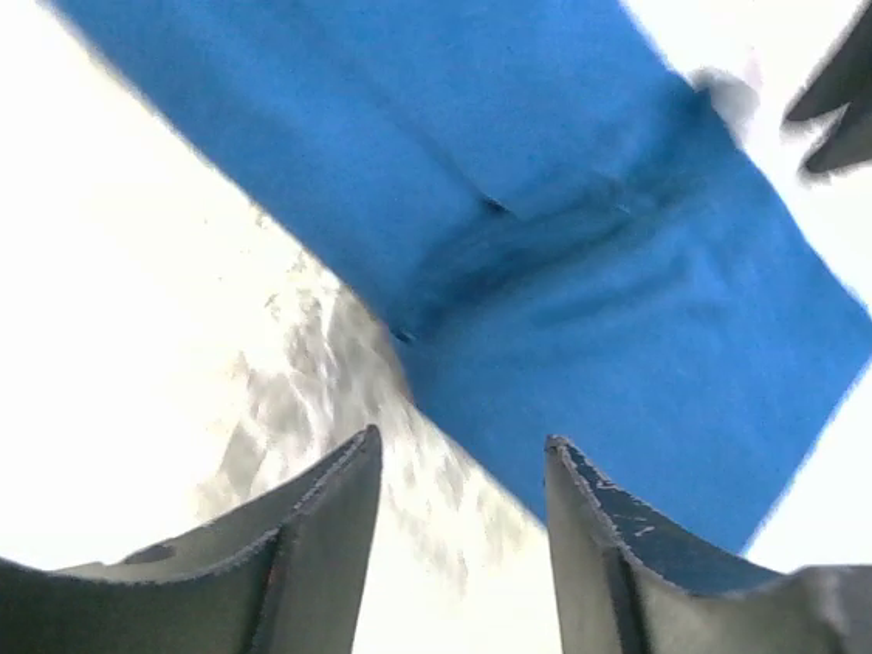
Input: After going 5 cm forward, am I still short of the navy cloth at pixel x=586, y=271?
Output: yes
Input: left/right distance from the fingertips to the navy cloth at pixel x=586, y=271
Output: right 4.9 cm
